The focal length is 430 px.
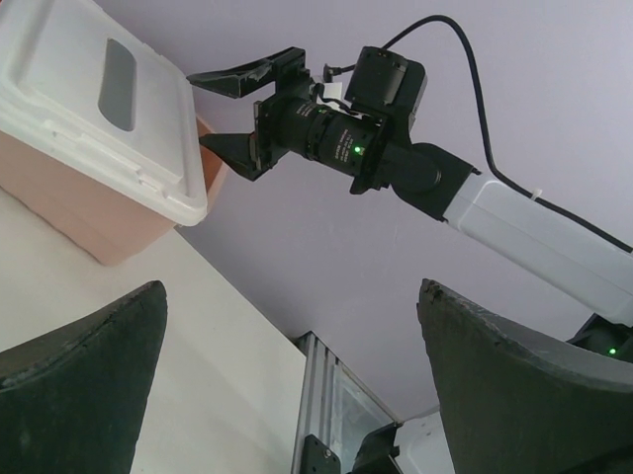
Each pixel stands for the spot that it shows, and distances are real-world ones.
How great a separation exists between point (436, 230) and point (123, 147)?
48.8cm

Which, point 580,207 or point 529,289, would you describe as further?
point 529,289

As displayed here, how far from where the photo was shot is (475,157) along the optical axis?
0.630 metres

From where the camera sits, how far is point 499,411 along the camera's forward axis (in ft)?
0.299

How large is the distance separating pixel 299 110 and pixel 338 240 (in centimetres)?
30.7

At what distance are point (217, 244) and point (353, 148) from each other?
379mm

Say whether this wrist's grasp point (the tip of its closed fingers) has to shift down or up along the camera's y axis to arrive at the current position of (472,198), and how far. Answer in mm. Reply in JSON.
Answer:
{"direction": "up", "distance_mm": 52}

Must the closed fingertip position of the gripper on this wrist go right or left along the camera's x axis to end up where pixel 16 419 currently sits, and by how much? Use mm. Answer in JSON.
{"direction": "left", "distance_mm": 40}

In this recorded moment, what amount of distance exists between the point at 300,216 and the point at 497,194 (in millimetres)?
354

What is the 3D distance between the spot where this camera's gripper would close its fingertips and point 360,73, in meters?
0.305

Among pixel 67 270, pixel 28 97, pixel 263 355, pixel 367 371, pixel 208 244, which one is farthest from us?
pixel 367 371

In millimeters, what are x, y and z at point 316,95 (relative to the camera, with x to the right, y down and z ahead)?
(-1, -158, 472)

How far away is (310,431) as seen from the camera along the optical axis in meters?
0.601

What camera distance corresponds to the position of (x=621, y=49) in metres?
0.562

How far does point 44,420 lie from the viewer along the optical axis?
0.074m

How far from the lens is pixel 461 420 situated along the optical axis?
0.112 meters

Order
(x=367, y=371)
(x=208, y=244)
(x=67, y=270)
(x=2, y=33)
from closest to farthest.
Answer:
(x=2, y=33), (x=67, y=270), (x=208, y=244), (x=367, y=371)

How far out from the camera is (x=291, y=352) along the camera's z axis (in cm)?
68.6

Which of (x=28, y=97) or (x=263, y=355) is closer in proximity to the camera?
(x=28, y=97)

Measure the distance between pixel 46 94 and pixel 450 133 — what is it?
504 mm

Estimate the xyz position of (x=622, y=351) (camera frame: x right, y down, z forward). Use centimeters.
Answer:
(25.0, 9.4, 35.8)

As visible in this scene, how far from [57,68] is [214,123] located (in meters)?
0.290

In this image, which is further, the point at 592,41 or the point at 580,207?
the point at 580,207

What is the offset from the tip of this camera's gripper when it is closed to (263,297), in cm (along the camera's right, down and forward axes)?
(-8.6, 9.0, 60.4)

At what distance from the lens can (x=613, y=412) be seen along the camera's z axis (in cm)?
5.9

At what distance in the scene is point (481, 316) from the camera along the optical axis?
10.7 centimetres

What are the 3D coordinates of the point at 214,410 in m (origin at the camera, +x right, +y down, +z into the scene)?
(-0.119, 0.200, 0.482)
